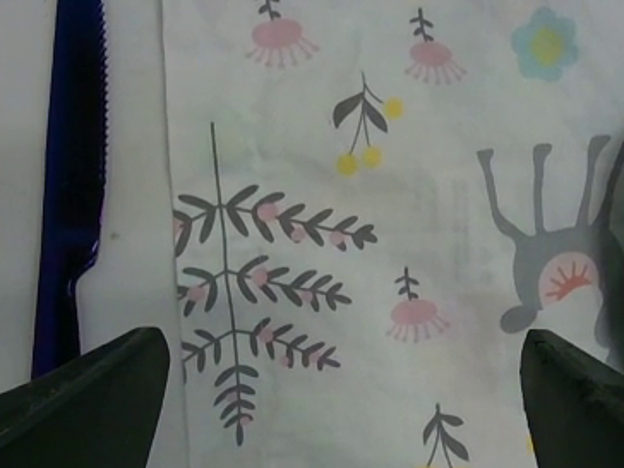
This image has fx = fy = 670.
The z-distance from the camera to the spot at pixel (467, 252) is 254 millimeters.
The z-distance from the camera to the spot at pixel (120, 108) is 242 millimeters.
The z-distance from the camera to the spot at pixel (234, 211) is 247 millimeters.
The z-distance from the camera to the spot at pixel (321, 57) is 246 millimeters.
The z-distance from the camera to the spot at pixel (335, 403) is 253 millimeters.
